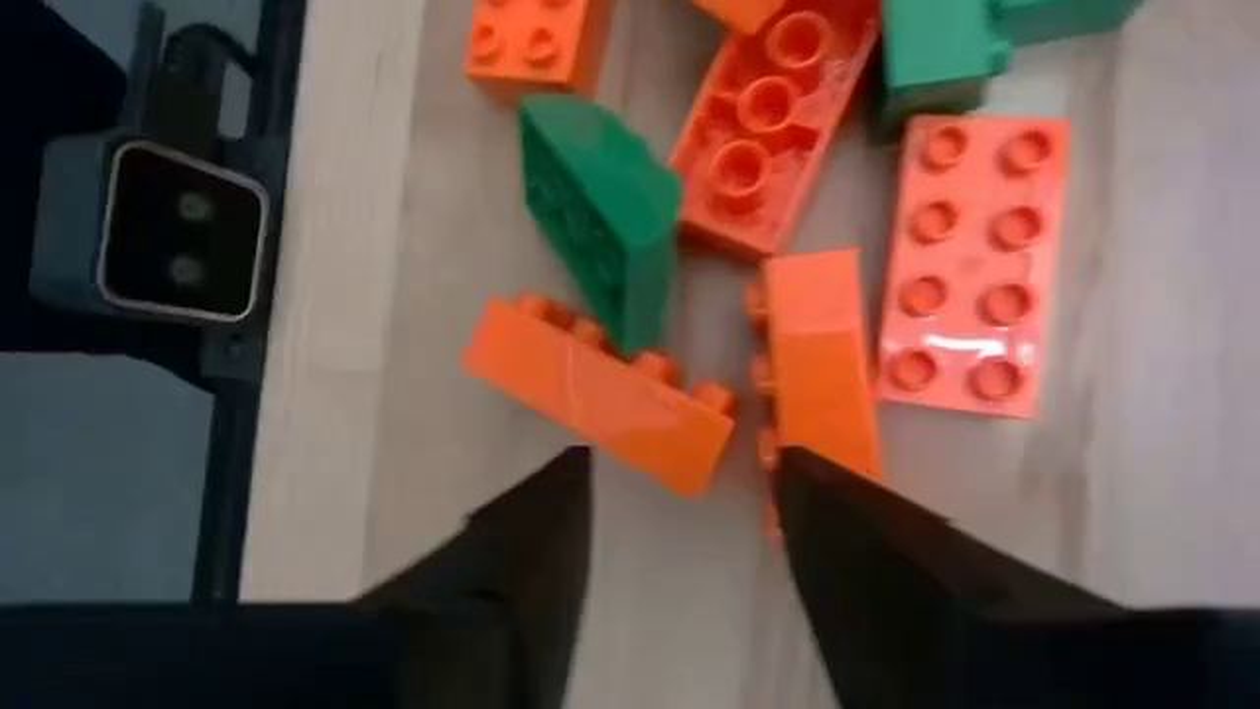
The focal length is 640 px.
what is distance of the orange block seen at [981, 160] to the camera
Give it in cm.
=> 13.7 cm
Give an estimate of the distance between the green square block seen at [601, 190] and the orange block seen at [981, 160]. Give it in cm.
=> 8.3 cm
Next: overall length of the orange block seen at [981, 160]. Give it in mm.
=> 64 mm
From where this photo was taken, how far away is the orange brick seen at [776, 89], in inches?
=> 5.8 in
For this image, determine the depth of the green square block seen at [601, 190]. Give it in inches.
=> 4.9 in
